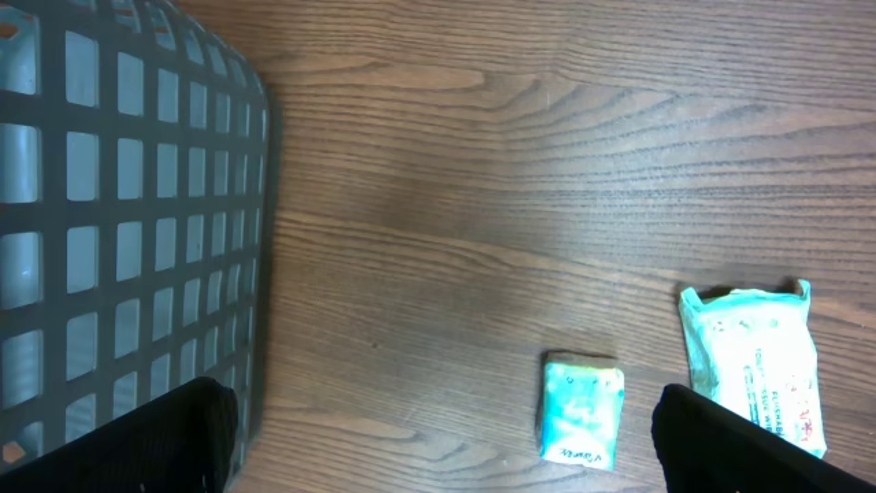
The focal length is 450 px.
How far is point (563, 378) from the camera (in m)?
0.307
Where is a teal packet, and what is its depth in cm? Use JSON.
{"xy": [582, 399], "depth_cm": 30.5}
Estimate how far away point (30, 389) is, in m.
0.160
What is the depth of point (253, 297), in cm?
32.4
